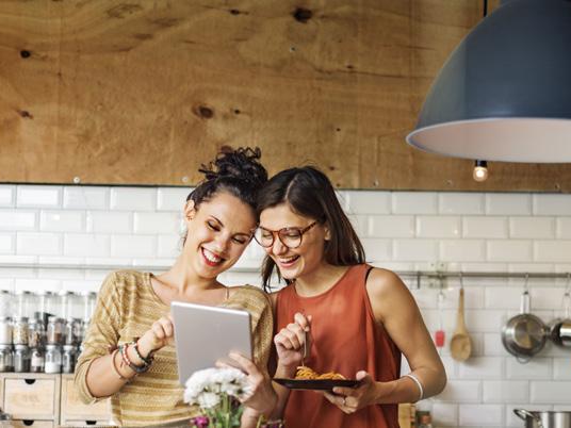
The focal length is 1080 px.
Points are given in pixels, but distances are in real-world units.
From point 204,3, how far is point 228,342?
3.47 m

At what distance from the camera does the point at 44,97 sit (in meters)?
5.73

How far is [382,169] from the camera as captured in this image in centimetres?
567

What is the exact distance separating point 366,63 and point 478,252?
1.16 meters

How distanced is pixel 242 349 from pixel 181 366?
16cm

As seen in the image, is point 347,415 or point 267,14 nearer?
point 347,415

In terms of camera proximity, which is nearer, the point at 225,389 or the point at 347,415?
the point at 225,389

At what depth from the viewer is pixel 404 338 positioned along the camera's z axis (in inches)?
121

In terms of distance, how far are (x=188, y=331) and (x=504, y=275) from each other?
328 cm

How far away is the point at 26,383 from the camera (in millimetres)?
5067

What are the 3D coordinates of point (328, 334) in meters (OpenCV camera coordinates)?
(0.12, 0.34, 3.07)

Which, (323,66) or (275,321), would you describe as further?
(323,66)

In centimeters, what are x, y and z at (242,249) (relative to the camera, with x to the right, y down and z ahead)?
(-13, 10, 318)

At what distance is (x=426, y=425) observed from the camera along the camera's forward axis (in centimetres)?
531

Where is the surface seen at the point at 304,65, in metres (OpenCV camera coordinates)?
(0.10, -0.79, 5.73)

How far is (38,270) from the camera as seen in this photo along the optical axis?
5.67m

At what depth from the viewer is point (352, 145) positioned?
5.69 meters

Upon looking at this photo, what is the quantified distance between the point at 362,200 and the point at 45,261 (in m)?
1.69

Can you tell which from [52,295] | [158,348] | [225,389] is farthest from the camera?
[52,295]

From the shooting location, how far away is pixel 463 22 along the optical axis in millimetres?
5737

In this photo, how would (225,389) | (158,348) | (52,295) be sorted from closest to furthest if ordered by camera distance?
(225,389) < (158,348) < (52,295)

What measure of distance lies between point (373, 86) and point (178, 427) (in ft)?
10.1

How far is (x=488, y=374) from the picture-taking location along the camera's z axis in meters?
5.57
